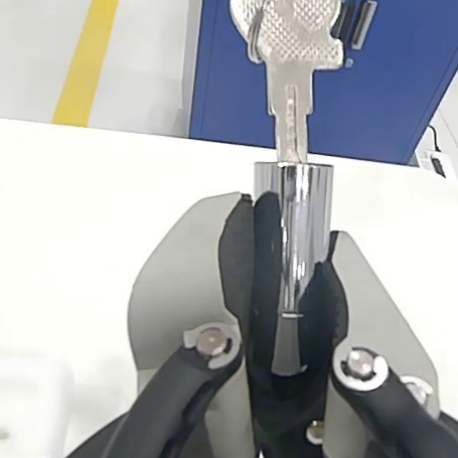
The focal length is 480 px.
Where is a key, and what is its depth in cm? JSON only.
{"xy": [284, 15], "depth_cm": 11.7}
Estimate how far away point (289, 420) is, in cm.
10.9
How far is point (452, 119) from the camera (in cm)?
201.2
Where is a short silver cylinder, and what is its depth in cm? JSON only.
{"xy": [302, 185], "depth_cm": 10.8}
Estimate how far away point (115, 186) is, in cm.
48.8
